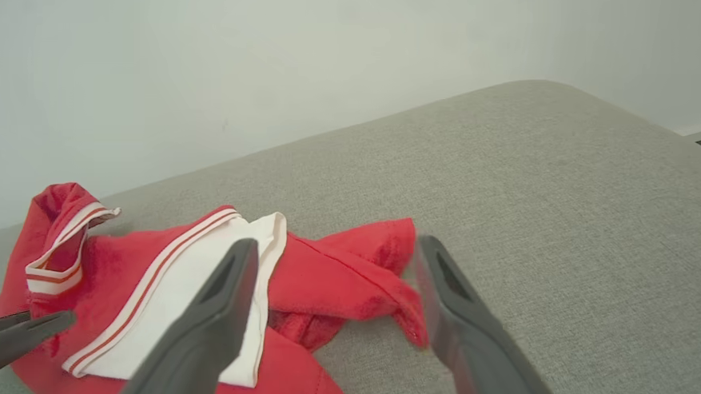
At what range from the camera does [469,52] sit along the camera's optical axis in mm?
680

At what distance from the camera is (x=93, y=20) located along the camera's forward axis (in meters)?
0.596

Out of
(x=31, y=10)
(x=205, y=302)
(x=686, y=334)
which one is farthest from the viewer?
(x=31, y=10)

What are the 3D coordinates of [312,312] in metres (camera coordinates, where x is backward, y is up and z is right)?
(-0.233, -0.071, -0.023)

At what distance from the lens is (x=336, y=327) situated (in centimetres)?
24.4

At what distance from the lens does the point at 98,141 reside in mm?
677

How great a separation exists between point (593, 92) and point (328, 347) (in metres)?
0.735

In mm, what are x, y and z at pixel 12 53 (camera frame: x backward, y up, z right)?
(-599, 219, -513)

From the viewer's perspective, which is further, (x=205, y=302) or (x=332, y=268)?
(x=332, y=268)

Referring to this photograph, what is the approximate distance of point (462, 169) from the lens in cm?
36.2

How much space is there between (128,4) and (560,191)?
628 mm

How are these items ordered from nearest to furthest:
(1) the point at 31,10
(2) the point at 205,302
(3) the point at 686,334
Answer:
(2) the point at 205,302
(3) the point at 686,334
(1) the point at 31,10

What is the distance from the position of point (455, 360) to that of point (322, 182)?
0.327m

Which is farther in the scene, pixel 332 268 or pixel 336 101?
pixel 336 101

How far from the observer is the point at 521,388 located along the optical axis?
0.206ft

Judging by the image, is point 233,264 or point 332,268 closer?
point 233,264

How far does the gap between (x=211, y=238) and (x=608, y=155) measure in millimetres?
342

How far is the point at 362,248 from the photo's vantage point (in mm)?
251

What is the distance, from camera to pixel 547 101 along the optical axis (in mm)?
467

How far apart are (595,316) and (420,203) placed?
153 mm

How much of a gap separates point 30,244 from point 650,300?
0.444 metres

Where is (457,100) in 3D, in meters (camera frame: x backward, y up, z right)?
(-0.539, 0.128, 0.143)

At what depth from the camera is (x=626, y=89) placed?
73.8cm
